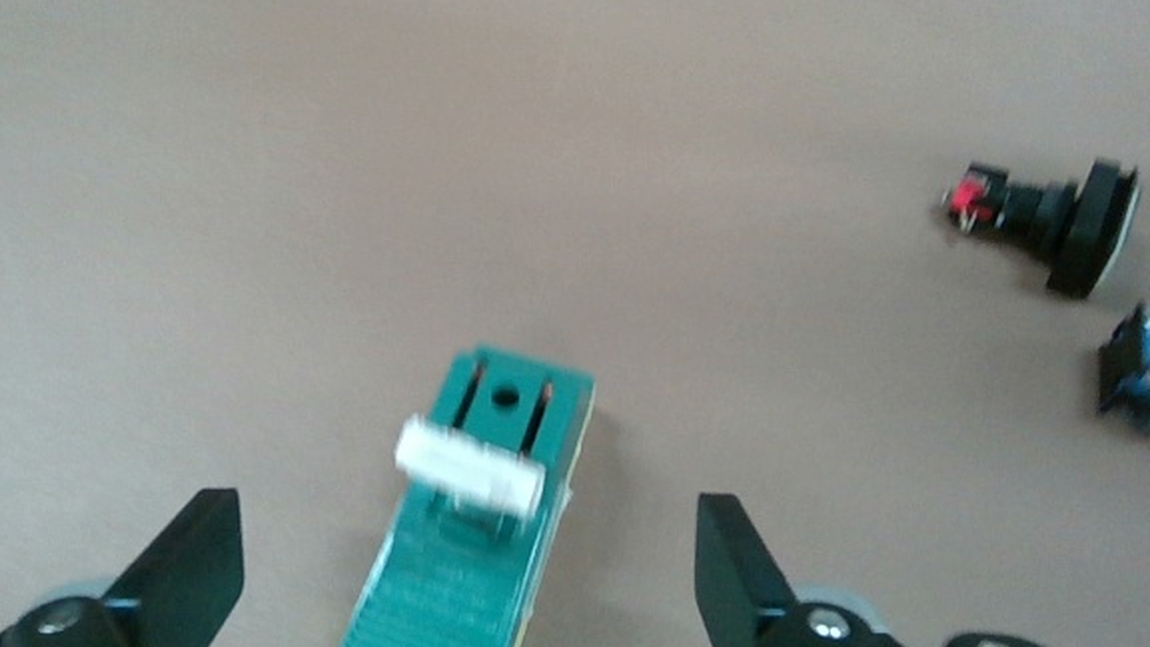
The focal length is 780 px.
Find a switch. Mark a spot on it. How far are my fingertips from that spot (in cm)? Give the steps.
Where the fingertips would meet: pixel (468, 536), depth ≈ 16.4 cm
Switch: pixel (456, 594), depth ≈ 21.2 cm
Ahead = object depth − fingertip depth = 21.2 − 16.4 = 4.8 cm
Right of the fingertips ≈ -0.6 cm
Down from the fingertips ≈ 3.4 cm
Straight-line distance = √(ahead² + right² + down²) = √(4.8² + (-0.6)² + 3.4²) = 5.9 cm
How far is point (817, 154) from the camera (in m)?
0.365
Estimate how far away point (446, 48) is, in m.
0.420
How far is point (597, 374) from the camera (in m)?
0.291
